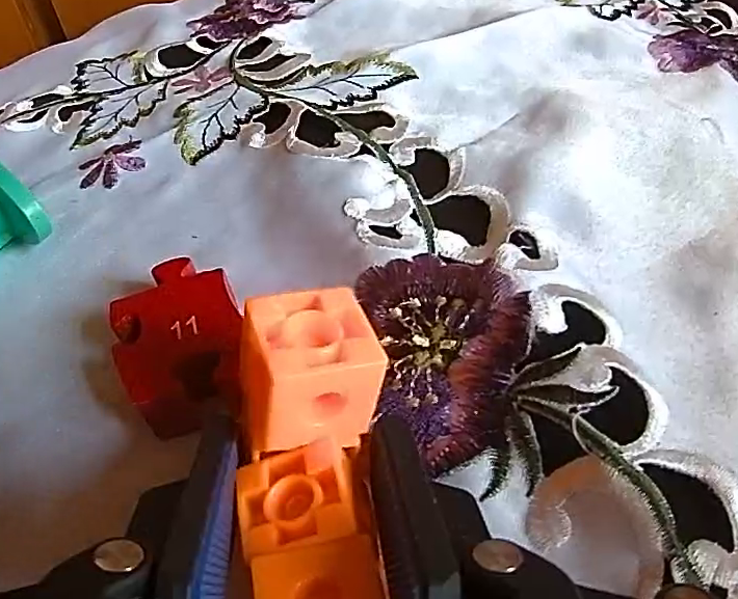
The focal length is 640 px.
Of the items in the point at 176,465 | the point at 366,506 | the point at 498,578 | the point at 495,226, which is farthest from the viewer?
the point at 495,226

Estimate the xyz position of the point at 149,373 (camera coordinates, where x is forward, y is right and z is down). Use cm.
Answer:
(14.0, -5.0, 1.7)

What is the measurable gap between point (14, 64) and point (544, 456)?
37.0 centimetres

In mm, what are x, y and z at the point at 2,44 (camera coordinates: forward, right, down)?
(372, -257, -180)

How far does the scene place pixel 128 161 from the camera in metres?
0.225

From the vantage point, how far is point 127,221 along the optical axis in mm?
201

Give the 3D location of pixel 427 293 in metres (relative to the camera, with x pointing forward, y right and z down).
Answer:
(0.158, 0.015, -0.001)

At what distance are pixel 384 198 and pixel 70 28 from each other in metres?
0.332

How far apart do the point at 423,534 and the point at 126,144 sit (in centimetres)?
20.0

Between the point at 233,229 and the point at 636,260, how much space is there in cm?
11.7

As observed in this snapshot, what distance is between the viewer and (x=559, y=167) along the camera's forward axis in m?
0.186

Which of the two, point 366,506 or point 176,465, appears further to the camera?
point 176,465

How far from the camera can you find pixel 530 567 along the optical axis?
0.079 m

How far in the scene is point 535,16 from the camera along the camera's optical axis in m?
0.257

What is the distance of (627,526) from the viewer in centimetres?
10.8

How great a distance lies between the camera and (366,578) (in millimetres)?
96

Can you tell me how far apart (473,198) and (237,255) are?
0.230 feet

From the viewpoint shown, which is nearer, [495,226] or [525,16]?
[495,226]

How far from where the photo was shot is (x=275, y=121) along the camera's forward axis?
22.4 cm

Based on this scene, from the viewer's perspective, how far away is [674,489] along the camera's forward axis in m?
0.111

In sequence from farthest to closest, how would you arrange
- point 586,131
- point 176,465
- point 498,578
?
1. point 586,131
2. point 176,465
3. point 498,578

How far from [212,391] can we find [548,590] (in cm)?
8.8

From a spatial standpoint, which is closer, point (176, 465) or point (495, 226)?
point (176, 465)
